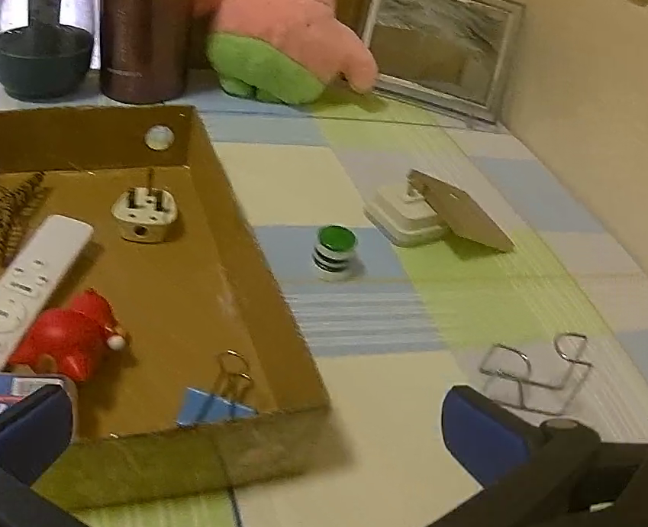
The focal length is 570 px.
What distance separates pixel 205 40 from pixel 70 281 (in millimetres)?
390

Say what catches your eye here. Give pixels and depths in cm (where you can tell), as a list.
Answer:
- wire stand (534, 378)
- dark glass jar (43, 27)
- white plug (146, 215): 42.4 cm
- brown canister (146, 19): 56.5 cm
- blue binder clip (214, 405)
- cardboard box (252, 263): 36.4 cm

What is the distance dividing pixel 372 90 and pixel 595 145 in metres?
0.309

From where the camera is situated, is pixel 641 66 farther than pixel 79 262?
Yes

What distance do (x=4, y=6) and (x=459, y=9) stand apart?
1.868ft

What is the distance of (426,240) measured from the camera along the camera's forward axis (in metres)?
0.505

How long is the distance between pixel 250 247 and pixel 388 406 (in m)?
0.137

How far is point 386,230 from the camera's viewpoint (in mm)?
502

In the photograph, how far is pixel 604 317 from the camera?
476 millimetres

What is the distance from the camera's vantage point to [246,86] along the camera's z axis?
2.164ft

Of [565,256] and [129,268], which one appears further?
[565,256]

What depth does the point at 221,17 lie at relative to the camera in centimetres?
61.6

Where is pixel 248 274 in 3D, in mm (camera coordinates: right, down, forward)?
(-50, 7, 374)

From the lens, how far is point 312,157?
23.05 inches

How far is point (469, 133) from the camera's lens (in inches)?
28.25

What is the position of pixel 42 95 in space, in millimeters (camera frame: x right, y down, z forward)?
(-319, -193, 575)

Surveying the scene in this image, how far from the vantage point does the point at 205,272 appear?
419mm
